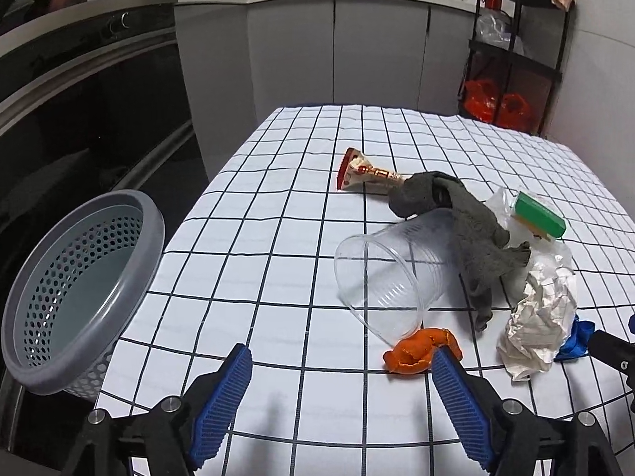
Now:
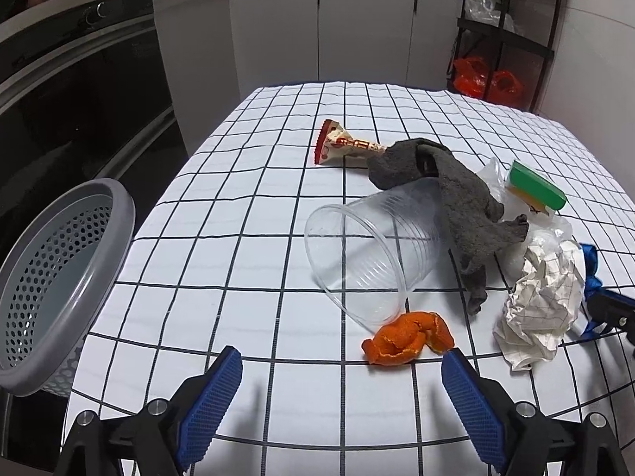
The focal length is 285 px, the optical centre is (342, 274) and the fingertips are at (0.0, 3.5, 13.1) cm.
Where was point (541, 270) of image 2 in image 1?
[539, 293]
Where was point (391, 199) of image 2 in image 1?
[409, 229]
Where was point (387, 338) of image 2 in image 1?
[406, 350]
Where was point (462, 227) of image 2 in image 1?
[471, 255]
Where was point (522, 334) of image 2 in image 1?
[522, 349]
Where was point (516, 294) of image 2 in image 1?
[517, 313]
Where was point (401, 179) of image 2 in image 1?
[418, 208]
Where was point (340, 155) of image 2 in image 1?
[361, 181]
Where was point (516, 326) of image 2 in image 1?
[517, 342]
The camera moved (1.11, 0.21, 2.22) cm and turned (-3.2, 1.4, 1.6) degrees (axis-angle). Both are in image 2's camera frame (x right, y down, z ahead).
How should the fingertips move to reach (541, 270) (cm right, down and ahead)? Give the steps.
Same point in image 1: (539, 293)
Lens distortion: too large to triangulate
Estimated depth ≈ 12.1 cm
Right of the camera ≈ 10.2 cm
Down from the camera ≈ -0.2 cm
From the fingertips = (right, down, depth) - fingertips = (10.2, -0.2, 12.1) - (0.0, 3.5, 13.1) = (10.2, -3.7, -1.0) cm
If I closed now, would that point be between the fingertips? no
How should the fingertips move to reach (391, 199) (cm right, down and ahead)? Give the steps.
Same point in image 1: (409, 229)
Lens distortion: small
Corrected for the turn = (409, 229) rotated by (3.2, -1.4, -1.6) degrees = (401, 211)
Shift in y = 211 - 199 = 12 px
Pixels from centre = 211 - 274 = -63 px
Depth = (focal length * move down - pixels from centre * move ahead) / shift = (285 * 0.21 - (-63) * 2.22) / 12 = (59.85 - (-139.86)) / 12 = 199.71 / 12 = 16.6 cm
Right of the camera = (x - centre x) * depth / focal length = (391 - 342) * 16.6 / 285 = 2.9 cm
Down from the camera = (y - centre y) * depth / focal length = (199 - 274) * 16.6 / 285 = -4.4 cm
From the fingertips = (right, down, depth) - fingertips = (2.9, -4.4, 16.6) - (0.0, 3.5, 13.1) = (2.9, -7.9, 3.5) cm
If I closed now, would that point be between the fingertips? no
